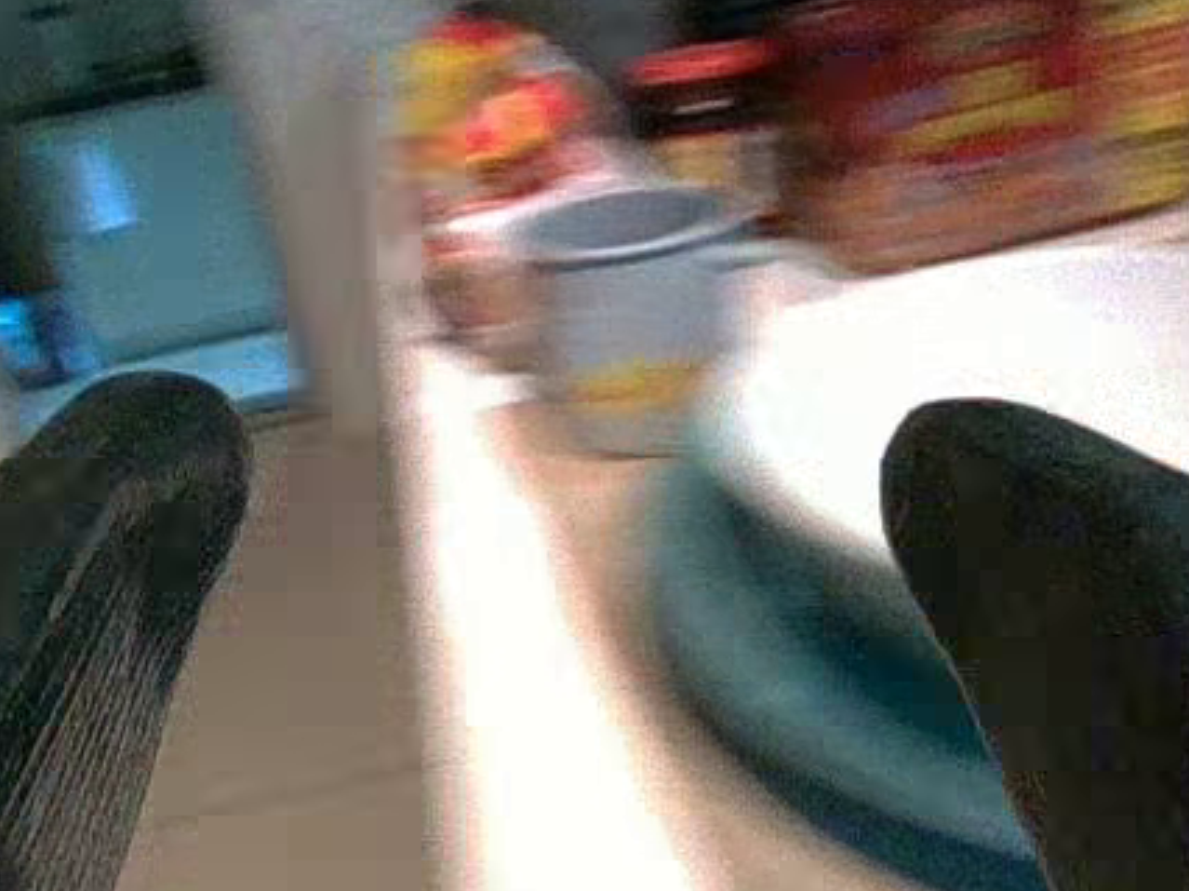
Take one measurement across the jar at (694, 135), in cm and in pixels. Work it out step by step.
Actual span ≈ 6.8 cm
Edge pixels: (637, 135), (780, 135)
Span in the image = 780 − 637 = 143 px
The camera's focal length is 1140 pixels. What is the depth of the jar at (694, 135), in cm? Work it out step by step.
Distance from the camera = focal length × actual span / span in the image = 1140 × 6.8 / 143 = 54.2 cm
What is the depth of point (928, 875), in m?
0.220
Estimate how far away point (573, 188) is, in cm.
50.2
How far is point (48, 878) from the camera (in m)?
0.066
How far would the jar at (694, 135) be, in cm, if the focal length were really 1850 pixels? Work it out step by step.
Distance from the camera = focal length × actual span / span in the image = 1850 × 6.8 / 143 = 88.0 cm
